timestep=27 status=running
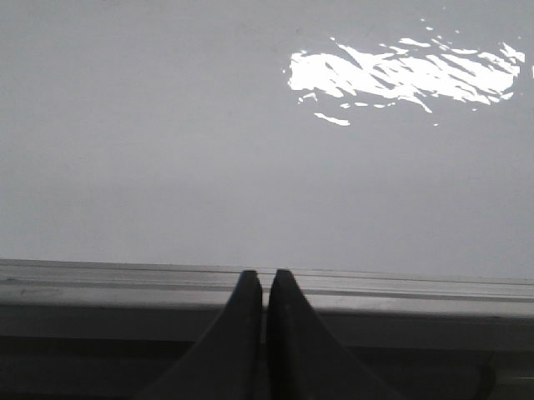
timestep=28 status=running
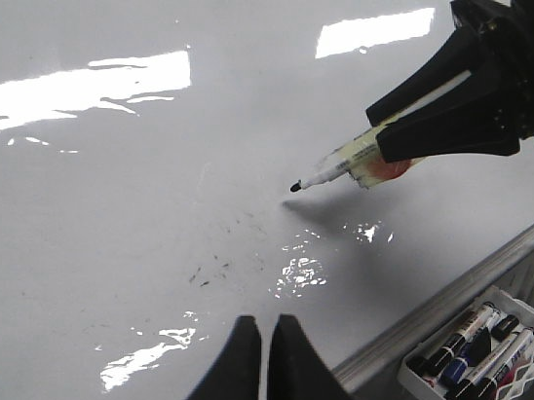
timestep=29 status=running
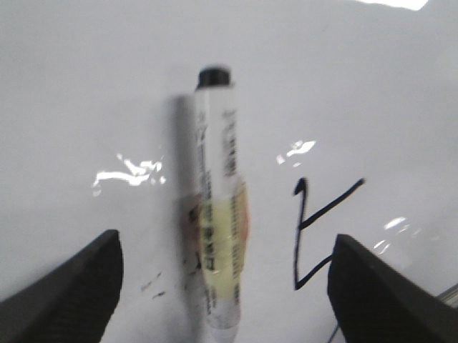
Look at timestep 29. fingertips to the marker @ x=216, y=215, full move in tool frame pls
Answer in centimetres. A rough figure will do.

I'd say 0 centimetres to the left, 0 centimetres up and 2 centimetres forward.

